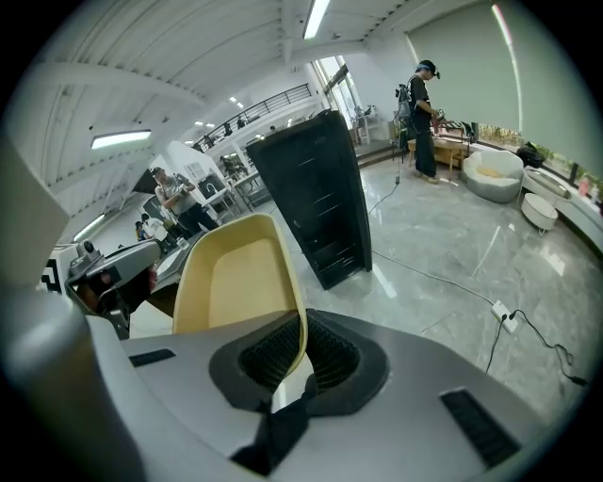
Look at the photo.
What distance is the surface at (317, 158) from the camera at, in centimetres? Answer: 64.6 centimetres.
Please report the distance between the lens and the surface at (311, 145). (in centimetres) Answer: 59.5 centimetres.
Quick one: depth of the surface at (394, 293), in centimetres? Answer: 85.2 centimetres.
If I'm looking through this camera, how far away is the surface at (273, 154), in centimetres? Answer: 55.1 centimetres.
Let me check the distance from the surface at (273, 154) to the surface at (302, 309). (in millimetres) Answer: 626 millimetres.
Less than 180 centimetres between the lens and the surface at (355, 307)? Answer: Yes.
